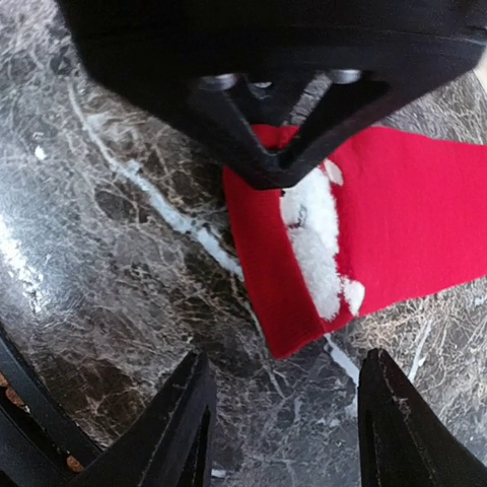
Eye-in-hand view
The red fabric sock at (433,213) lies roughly 12 cm from the fingertips.
